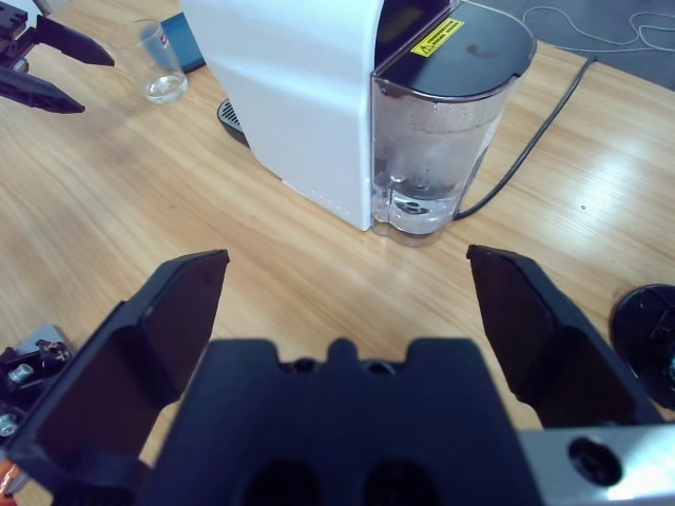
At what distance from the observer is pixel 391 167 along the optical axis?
0.237m

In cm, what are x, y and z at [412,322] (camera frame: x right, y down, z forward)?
(6.1, 4.9, 28.5)

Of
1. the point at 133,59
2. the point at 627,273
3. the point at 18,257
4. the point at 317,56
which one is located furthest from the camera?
the point at 133,59

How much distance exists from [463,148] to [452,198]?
0.062 metres

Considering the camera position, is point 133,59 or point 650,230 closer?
point 650,230

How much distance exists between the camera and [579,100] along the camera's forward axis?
39.6 centimetres

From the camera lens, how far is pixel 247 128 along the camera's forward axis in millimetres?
333

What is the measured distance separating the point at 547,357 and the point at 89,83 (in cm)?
71.1

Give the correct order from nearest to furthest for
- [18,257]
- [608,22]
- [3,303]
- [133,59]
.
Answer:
[3,303] → [18,257] → [133,59] → [608,22]

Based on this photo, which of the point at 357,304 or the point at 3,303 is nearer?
the point at 357,304

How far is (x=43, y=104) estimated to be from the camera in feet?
0.934

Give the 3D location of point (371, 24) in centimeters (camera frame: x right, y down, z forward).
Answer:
(1.4, -12.9, 16.5)

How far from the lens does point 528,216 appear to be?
1.067ft

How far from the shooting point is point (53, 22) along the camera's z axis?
0.305 m

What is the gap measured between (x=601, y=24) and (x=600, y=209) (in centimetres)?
226.4

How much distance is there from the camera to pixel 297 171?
0.325 m

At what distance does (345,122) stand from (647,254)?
1.032 feet

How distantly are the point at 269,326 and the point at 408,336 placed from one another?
129 millimetres

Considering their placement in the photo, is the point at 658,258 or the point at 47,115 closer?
the point at 658,258

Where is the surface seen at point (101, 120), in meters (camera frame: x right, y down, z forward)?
(-0.358, -0.216, 0.452)

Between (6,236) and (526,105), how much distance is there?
26.26 inches

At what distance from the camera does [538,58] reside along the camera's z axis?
43.8 cm

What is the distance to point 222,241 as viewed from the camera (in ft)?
1.119
